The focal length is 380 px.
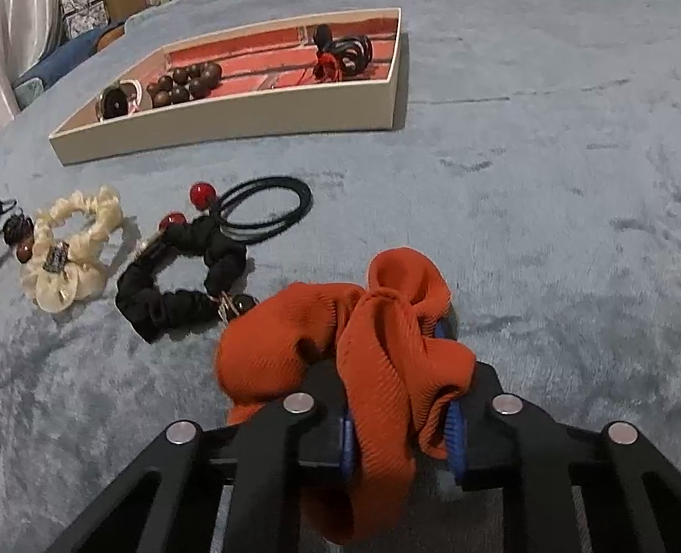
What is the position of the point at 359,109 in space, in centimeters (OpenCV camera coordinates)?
(1.0, -10.5, 22.6)

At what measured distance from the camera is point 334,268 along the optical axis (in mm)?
169

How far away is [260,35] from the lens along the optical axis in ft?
1.313

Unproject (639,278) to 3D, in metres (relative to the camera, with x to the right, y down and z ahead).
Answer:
(0.131, 0.004, 0.133)

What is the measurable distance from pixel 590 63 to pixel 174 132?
38.6 cm

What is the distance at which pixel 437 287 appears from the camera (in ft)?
0.394

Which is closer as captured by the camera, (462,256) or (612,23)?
(462,256)

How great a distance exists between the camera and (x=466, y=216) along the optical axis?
6.89 inches

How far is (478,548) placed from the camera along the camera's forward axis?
9.1 cm

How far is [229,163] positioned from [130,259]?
3.54 inches

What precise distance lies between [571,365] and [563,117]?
0.190 metres

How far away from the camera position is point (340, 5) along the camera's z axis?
1.725ft

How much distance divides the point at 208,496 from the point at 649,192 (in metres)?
0.236

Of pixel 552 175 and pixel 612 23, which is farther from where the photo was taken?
pixel 612 23

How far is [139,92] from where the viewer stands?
290 millimetres

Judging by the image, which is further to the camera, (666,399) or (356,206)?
(356,206)

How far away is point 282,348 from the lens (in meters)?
0.098

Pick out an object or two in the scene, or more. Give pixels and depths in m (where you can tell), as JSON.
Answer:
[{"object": "black scrunchie", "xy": [179, 286]}, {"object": "orange scrunchie", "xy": [378, 338], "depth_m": 0.093}, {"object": "cream scrunchie", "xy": [76, 246], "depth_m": 0.168}]
